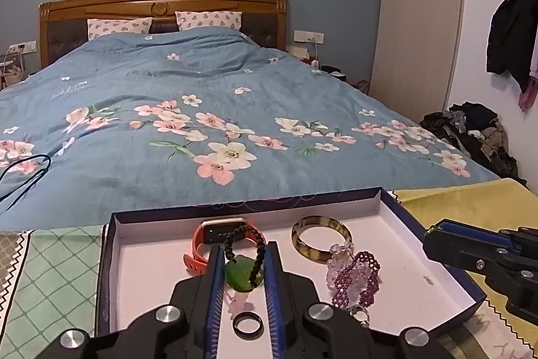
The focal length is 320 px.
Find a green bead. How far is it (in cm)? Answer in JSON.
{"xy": [237, 271], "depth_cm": 12.6}
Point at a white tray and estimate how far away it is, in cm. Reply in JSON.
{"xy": [146, 245], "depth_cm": 28.1}
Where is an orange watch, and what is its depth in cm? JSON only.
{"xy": [211, 231], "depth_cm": 28.3}
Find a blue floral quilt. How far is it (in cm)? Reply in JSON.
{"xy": [183, 148], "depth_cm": 56.8}
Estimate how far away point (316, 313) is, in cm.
7.8
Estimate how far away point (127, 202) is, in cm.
45.2
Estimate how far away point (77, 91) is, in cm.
89.4
